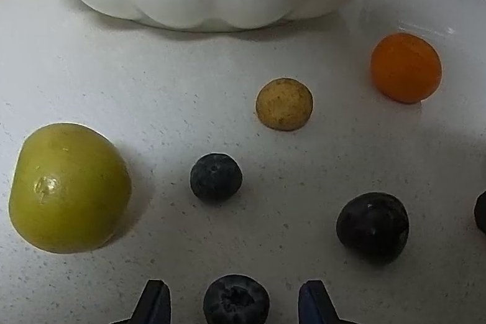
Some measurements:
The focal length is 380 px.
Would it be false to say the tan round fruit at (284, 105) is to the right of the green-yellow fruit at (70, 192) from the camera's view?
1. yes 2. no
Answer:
2
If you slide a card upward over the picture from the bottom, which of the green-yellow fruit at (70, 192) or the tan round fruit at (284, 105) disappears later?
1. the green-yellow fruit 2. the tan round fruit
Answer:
2
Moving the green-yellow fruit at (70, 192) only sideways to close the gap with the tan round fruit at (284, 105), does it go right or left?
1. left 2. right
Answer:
2
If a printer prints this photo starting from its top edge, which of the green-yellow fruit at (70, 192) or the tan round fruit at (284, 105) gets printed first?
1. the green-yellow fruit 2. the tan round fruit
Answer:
2
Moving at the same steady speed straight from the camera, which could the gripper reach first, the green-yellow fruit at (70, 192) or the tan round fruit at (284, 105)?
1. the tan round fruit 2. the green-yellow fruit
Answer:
2
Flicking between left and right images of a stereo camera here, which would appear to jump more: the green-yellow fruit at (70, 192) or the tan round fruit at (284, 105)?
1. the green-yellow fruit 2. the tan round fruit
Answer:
1
